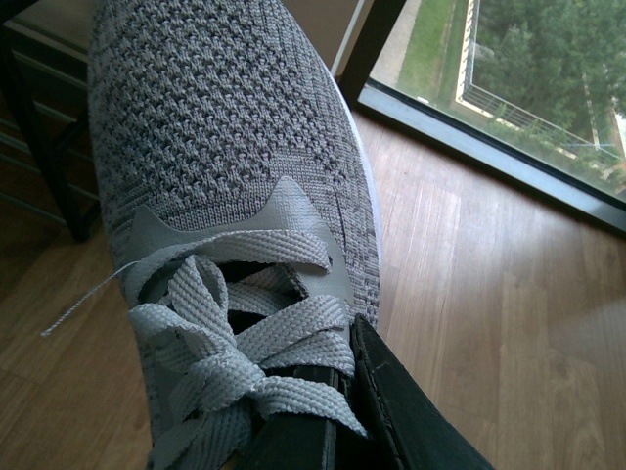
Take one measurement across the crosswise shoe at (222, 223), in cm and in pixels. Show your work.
Real size ≈ 7.4 cm
Opposite edges: (108, 241), (370, 202)
Size in pixels = √((370 - 108)² + (241 - 202)²) = 265 px
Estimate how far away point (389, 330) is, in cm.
70.4
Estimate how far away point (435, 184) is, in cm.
95.8
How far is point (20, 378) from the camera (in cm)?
52.1
